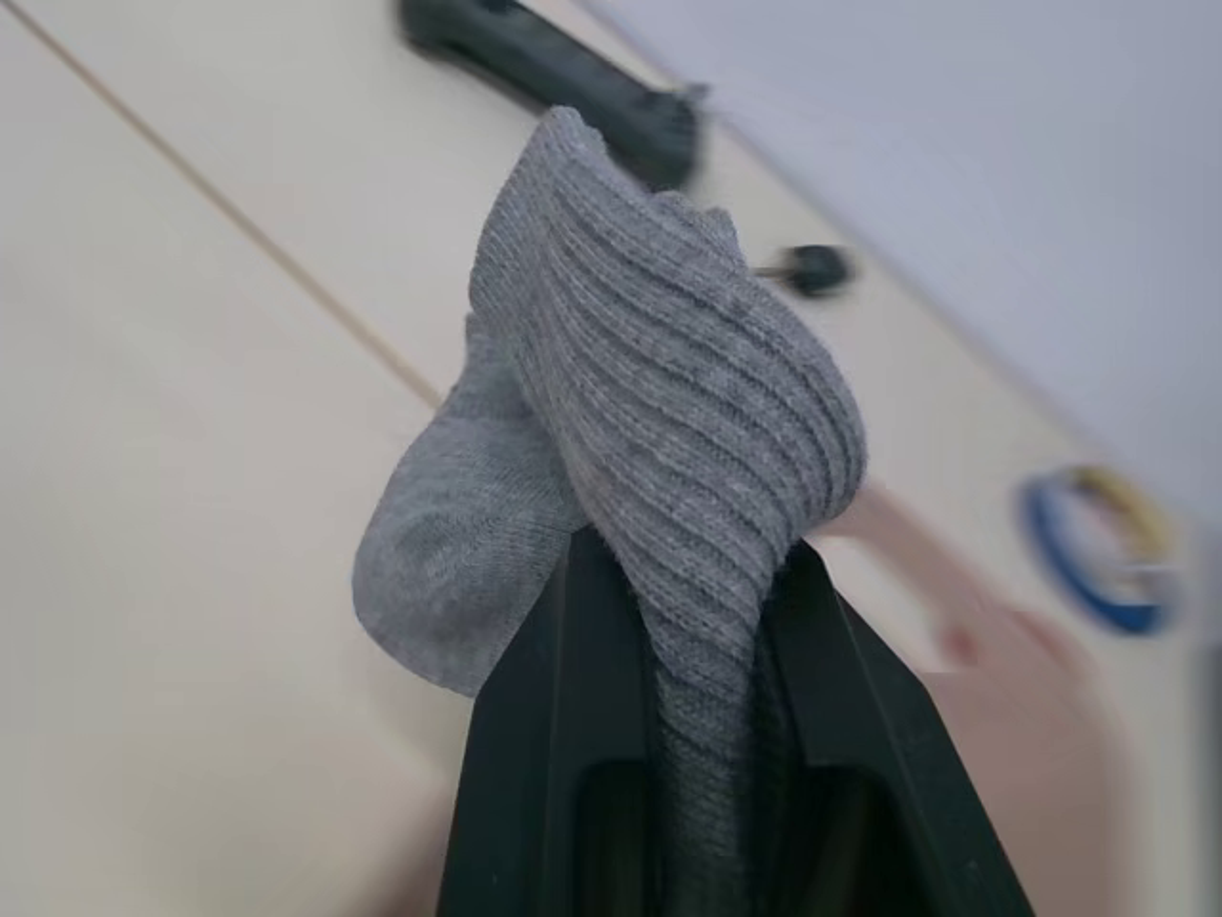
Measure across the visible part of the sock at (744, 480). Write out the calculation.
Physical span: about 2.9 cm
Opposite edges: (597, 528), (863, 442)
Apparent span = sqrt((863 - 597)^2 + (528 - 442)^2) = 280 px
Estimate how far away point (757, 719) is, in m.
0.06
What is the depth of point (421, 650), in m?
0.11
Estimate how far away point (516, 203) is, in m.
0.10
